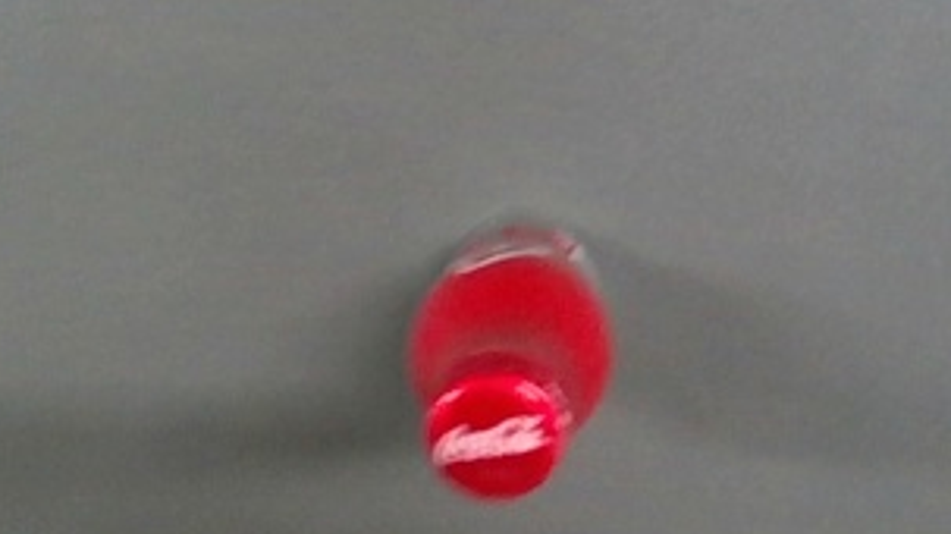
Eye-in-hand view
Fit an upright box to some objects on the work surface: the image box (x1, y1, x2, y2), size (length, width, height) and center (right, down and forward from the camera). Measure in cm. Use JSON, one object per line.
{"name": "red Coca-Cola bottle", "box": [408, 223, 615, 499], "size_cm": [4.8, 4.4, 15.3], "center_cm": [1.1, 1.7, 33.1]}

